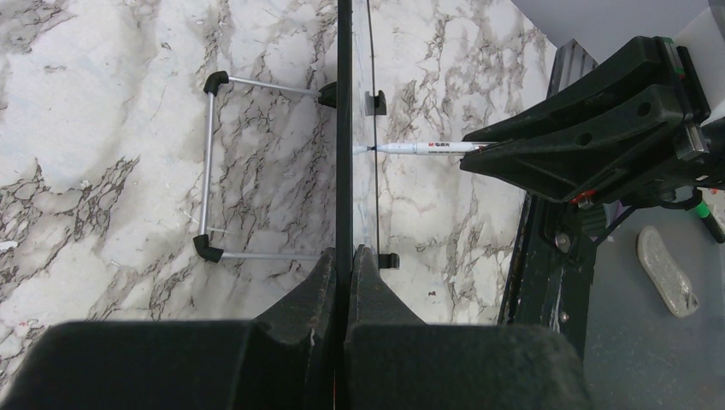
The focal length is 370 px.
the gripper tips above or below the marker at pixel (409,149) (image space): below
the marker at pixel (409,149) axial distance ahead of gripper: 12.5 cm
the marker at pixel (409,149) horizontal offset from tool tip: 4.0 cm to the right
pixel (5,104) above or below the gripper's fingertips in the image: above
